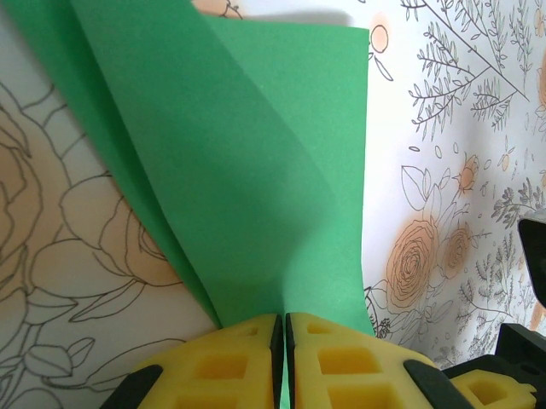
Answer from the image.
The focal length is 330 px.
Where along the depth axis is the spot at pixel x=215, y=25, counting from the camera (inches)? 2.6
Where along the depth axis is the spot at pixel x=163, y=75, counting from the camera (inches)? 2.4
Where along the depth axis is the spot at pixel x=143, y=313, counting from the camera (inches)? 2.8
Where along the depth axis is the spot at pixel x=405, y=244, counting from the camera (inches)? 5.2
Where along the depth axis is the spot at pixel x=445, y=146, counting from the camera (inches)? 5.5
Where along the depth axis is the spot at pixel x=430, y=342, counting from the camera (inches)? 6.5
